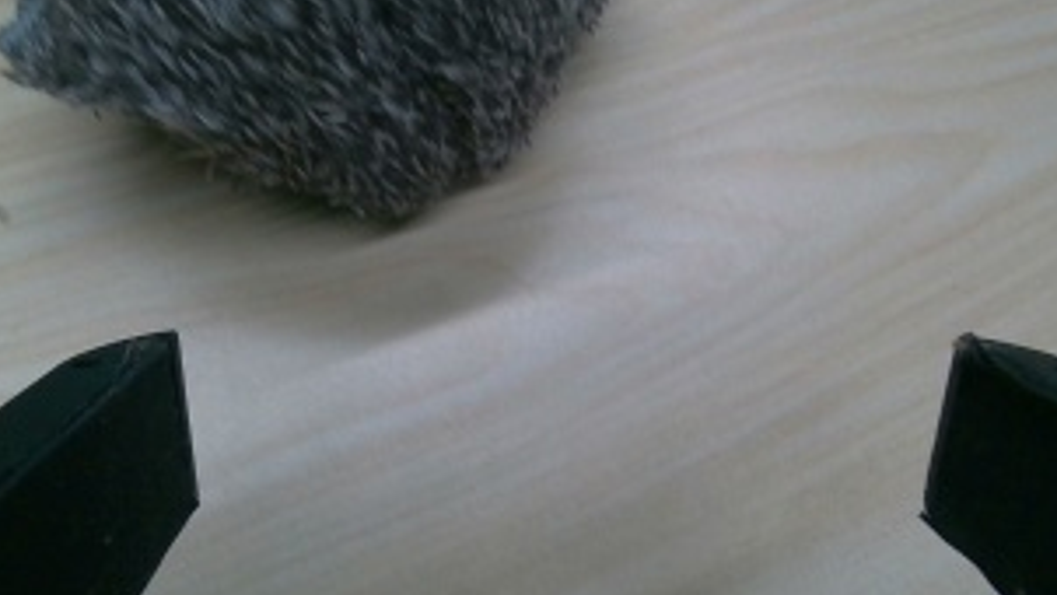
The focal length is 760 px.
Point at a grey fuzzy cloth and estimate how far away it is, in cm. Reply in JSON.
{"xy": [337, 36], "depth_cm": 11.6}
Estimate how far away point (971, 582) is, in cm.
12.9
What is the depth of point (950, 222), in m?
0.164
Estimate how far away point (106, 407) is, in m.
0.073
